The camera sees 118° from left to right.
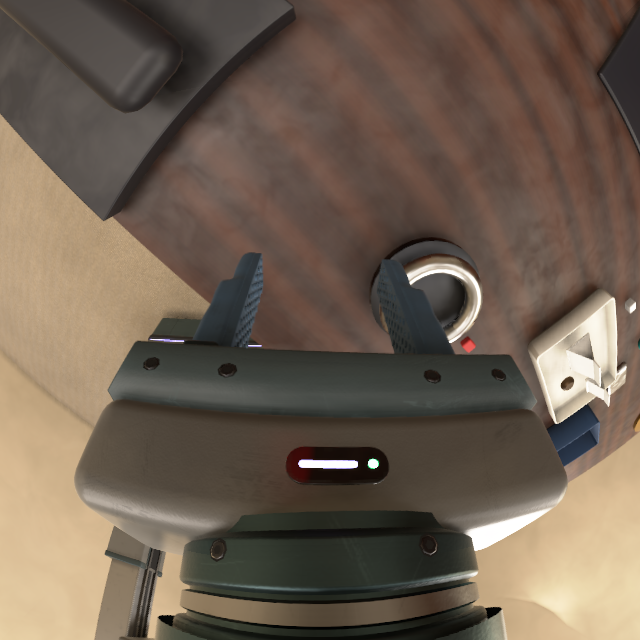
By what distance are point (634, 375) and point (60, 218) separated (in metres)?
1.865

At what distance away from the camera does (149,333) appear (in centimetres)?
123.7

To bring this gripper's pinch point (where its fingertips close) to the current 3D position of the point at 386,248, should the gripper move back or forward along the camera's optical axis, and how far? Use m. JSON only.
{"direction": "forward", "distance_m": 0.108}

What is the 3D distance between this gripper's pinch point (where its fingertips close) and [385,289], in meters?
0.036

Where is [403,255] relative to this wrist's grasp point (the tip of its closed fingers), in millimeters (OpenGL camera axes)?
(71, 30, -96)

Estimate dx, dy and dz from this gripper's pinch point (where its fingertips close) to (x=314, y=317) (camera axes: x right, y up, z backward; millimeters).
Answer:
(-6, -23, -149)

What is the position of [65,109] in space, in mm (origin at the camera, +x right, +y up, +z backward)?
(-213, 176, -154)

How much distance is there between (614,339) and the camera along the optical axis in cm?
30.7

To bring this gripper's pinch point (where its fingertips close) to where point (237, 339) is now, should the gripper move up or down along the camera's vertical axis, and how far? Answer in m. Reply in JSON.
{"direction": "down", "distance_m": 0.032}

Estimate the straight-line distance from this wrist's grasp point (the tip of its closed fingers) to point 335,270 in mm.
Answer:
123

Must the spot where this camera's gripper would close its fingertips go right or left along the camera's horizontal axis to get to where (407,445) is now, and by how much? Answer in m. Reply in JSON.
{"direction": "right", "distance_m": 0.017}

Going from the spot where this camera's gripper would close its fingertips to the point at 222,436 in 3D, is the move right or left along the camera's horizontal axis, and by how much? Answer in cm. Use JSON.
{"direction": "left", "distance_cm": 2.0}

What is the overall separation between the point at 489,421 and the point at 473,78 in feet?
0.876

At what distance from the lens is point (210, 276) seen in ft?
0.929

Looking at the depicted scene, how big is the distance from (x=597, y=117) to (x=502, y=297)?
0.773ft

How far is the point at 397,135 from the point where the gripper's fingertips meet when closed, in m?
0.147

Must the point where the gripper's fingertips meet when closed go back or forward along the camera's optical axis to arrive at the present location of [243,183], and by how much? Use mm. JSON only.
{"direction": "forward", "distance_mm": 73}

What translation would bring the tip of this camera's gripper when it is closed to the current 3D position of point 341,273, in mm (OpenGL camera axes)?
(19, 18, -122)

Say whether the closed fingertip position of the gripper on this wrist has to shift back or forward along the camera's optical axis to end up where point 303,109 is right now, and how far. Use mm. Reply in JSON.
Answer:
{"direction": "forward", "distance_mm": 40}

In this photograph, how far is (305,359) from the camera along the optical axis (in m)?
0.076
